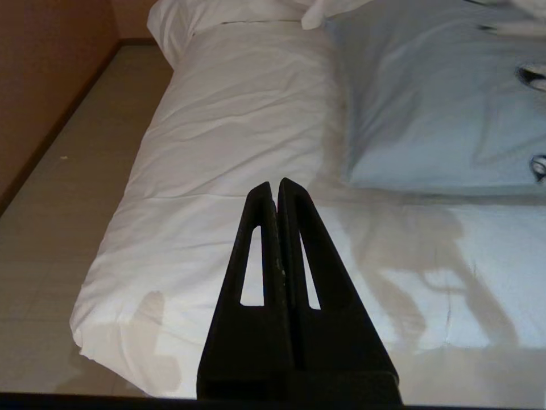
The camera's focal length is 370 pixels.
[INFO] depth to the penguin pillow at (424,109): 41.5 centimeters
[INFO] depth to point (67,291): 106.0 centimeters
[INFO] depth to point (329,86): 72.3 centimeters
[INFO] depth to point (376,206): 48.1 centimeters
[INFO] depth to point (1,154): 124.2 centimeters
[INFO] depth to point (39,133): 145.0 centimeters
